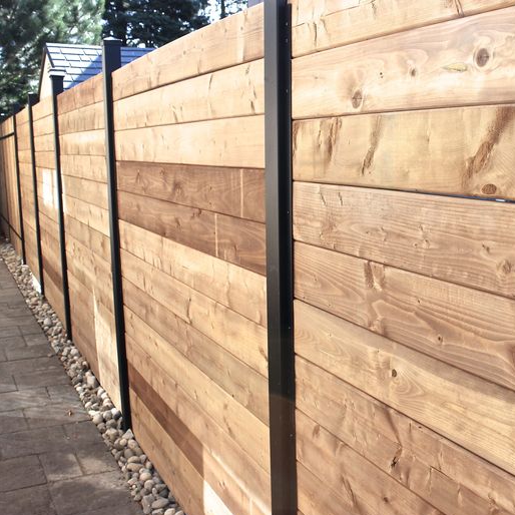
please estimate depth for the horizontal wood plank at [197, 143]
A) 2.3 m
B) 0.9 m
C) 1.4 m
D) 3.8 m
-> D)
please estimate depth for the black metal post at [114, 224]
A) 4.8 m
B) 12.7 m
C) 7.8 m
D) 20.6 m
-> A)
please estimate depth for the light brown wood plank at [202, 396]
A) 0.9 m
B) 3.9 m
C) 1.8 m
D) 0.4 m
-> B)
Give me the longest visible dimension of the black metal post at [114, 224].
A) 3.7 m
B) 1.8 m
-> B)
